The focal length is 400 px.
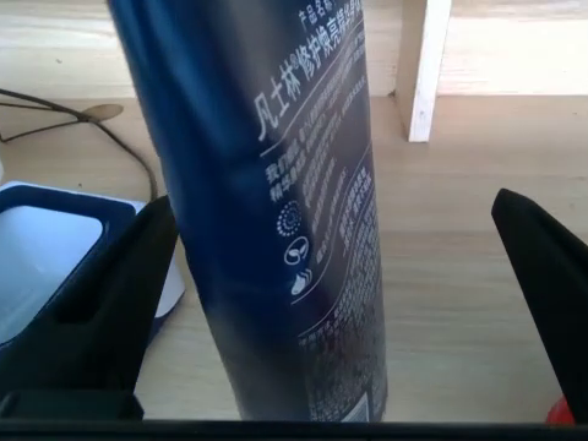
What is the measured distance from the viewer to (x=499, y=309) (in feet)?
0.729

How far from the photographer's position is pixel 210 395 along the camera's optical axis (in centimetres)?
19.6

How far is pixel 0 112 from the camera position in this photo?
466 mm

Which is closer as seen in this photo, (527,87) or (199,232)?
(199,232)

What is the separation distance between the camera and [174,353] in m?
0.215

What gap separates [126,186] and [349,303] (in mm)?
306

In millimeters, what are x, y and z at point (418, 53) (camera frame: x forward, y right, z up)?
(325, 101, 136)

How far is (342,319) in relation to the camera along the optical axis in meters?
0.087

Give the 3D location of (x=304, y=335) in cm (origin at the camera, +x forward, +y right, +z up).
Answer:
(7.8, 0.2, -2.2)

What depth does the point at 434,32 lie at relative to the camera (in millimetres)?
307

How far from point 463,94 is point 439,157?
0.371 feet

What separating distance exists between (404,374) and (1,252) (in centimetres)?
20.1

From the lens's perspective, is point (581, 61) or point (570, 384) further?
point (581, 61)

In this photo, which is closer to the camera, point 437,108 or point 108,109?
point 437,108

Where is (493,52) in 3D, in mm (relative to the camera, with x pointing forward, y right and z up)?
(369, 186, 158)

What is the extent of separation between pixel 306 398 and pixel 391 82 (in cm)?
39.3

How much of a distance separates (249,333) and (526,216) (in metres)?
0.078

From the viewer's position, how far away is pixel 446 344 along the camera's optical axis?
208 millimetres

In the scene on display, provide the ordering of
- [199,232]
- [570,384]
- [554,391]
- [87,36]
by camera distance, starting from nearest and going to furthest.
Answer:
[199,232]
[570,384]
[554,391]
[87,36]

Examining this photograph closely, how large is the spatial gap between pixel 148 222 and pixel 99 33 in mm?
415

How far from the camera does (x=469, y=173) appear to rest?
1.047 ft

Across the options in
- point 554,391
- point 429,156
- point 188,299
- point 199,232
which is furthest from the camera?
point 429,156

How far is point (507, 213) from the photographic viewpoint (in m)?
0.111
